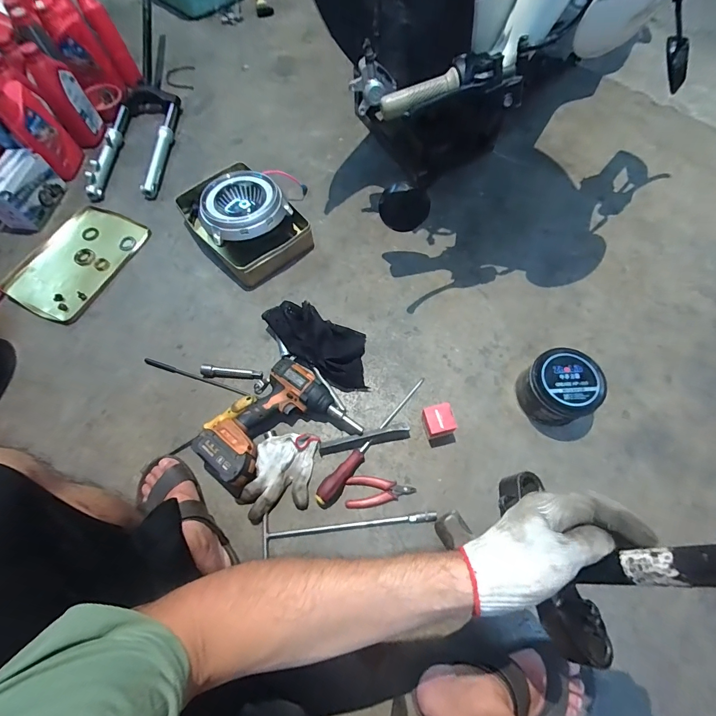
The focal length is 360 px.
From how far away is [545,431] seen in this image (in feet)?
2.338

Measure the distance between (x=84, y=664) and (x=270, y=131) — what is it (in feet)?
4.123

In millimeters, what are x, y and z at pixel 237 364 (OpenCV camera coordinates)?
(-266, 15, 804)

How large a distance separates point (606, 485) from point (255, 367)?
2.366 ft

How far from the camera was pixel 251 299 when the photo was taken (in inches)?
33.69

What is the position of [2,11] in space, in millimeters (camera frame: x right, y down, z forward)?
(-1046, -1021, 1073)

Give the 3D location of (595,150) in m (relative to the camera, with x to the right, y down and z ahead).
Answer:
(0.680, -0.592, 1.041)

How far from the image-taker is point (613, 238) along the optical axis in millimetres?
900

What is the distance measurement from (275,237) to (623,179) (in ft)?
3.118

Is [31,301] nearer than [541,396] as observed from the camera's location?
No

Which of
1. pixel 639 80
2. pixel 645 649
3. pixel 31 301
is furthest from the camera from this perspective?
pixel 639 80

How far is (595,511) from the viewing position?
0.298 metres

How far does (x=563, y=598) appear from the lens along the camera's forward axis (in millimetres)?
345

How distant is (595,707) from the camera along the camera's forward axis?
0.549 metres

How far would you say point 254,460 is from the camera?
2.173 ft

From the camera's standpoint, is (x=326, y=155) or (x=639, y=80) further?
(x=639, y=80)

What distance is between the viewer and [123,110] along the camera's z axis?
43.71 inches

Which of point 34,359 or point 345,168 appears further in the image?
point 345,168

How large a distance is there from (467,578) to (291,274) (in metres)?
0.738

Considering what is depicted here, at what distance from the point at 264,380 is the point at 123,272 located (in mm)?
475

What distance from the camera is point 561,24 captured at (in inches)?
20.18

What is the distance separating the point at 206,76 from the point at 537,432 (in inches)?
60.04

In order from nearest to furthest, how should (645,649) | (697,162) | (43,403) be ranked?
(645,649) → (43,403) → (697,162)
